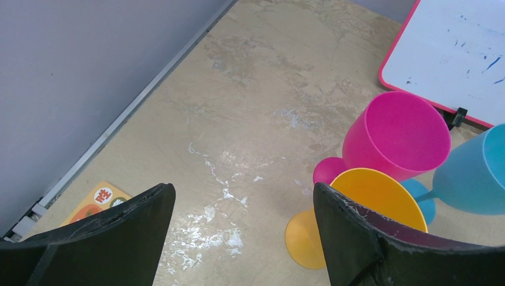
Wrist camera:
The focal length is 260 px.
Which way, and how far, should the hand shift sideways to be centered on the yellow cup?
A. left 102 millimetres
B. right 102 millimetres
B.
Depth reading at the small orange card?
A. 332 millimetres
B. 221 millimetres
C. 498 millimetres
A.
Estimate the left/right move needed to align the gripper with the small orange card.
A. right 188 millimetres
B. left 188 millimetres
B.
how far in front of the tool tip is the yellow cup, along the approach
A. 64 millimetres
B. 45 millimetres
B.
